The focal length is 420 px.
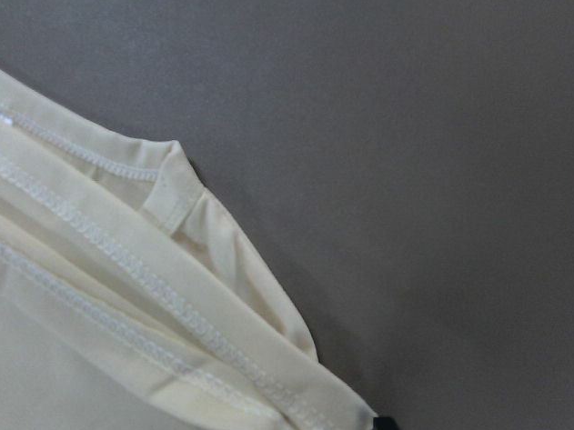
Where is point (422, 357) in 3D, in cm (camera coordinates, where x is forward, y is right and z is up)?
(15.4, 5.0, -5.2)

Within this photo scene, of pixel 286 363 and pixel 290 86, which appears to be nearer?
pixel 286 363

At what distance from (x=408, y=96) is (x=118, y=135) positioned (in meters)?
0.120

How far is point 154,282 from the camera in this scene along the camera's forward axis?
0.159m

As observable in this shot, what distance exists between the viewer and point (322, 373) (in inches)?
5.86

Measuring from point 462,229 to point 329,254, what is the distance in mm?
52

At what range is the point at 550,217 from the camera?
159mm

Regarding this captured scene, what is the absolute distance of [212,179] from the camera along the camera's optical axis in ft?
0.556

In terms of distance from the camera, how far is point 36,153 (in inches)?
6.77

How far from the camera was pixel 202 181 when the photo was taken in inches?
6.69

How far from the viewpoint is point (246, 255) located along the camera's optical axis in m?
0.161

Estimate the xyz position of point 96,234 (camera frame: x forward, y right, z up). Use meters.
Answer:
(0.165, -0.074, -0.007)

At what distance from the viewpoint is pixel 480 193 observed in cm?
16.2

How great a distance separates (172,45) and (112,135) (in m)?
0.046

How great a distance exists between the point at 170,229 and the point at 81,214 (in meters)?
0.037

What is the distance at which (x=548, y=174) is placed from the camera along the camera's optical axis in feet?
0.531

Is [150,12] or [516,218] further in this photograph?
[150,12]

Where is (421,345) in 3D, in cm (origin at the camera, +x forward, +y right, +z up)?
(15.4, 4.9, -4.8)

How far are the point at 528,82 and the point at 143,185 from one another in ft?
0.526

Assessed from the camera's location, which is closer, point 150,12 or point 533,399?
point 533,399

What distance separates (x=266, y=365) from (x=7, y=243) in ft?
0.366
